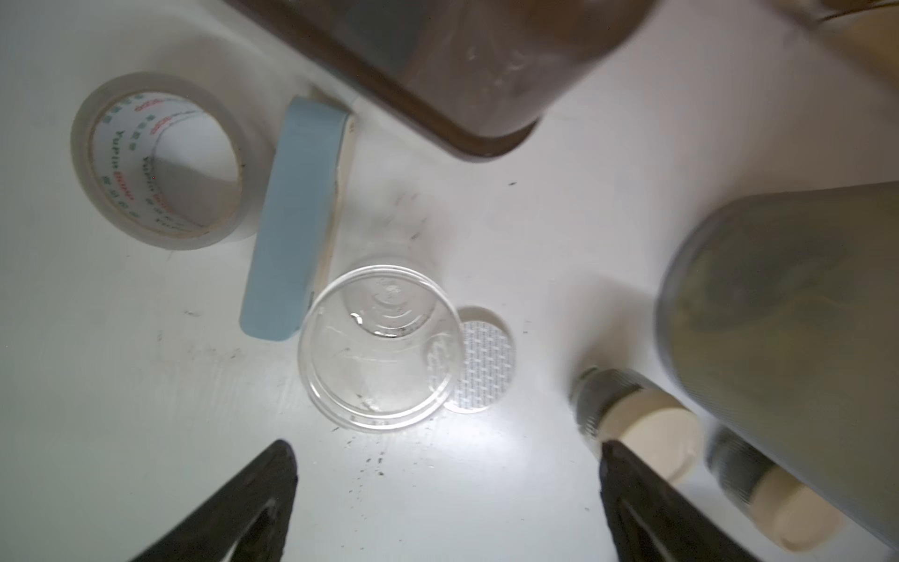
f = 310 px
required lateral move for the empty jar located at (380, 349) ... Left.
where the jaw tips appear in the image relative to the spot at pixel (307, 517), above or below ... Above.
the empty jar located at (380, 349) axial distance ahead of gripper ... 158 mm.
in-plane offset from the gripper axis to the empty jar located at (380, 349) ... Left by 59 mm, down by 87 mm.
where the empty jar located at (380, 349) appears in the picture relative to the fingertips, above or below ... Above.
